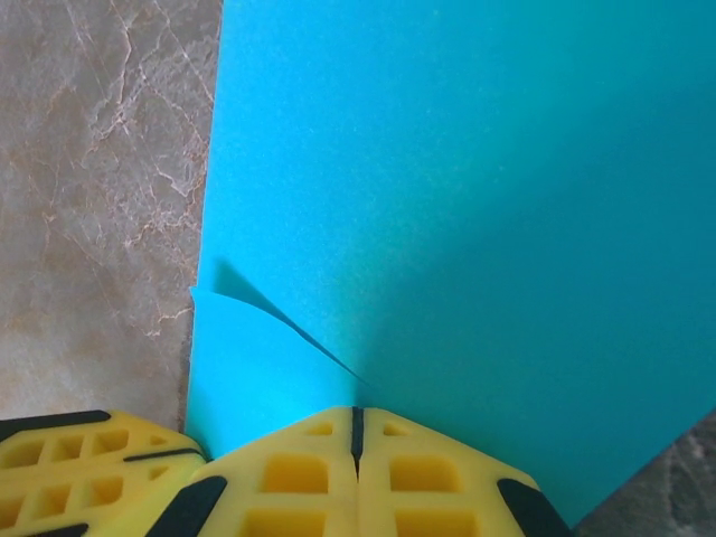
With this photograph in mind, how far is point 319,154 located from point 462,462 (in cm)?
5.7

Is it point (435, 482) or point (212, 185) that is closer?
point (435, 482)

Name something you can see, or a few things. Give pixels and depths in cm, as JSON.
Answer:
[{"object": "paper", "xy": [448, 201], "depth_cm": 6.8}]

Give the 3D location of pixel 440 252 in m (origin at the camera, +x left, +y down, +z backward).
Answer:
(-0.013, -0.002, -0.071)

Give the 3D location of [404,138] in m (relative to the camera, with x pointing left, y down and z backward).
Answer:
(-0.007, -0.020, -0.069)

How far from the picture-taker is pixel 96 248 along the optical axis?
0.503 ft

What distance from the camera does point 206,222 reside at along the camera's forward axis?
0.11m

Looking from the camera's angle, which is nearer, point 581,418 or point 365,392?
point 581,418

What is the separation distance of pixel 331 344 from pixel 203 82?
0.06 m

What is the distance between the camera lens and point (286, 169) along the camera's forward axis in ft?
0.28

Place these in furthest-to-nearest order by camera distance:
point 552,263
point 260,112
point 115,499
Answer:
1. point 115,499
2. point 260,112
3. point 552,263

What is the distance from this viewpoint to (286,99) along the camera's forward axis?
8.0cm

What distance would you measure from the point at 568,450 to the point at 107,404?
199 millimetres

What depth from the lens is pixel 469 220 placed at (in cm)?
6.6

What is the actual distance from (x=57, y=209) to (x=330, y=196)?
138 mm

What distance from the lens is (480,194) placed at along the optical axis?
6.4cm

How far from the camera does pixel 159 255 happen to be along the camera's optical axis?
5.01 inches

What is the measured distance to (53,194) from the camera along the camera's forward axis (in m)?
0.16
